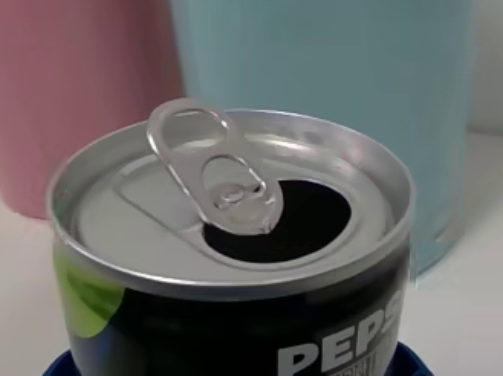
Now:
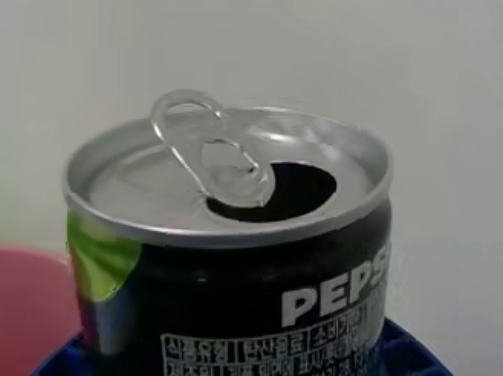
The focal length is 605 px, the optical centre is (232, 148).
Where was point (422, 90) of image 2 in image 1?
out of view
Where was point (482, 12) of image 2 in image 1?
out of view
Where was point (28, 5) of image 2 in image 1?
out of view
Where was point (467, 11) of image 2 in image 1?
out of view
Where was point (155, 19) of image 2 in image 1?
out of view
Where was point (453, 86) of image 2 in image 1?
out of view
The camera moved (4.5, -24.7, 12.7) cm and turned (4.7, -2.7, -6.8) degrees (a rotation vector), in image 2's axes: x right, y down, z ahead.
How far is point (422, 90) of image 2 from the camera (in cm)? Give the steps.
Same point in image 1: out of view, so can't triangulate
Depth by eye: about 25.7 cm
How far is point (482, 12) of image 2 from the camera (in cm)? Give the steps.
Same point in image 1: out of view, so can't triangulate
Depth by eye: about 23.5 cm
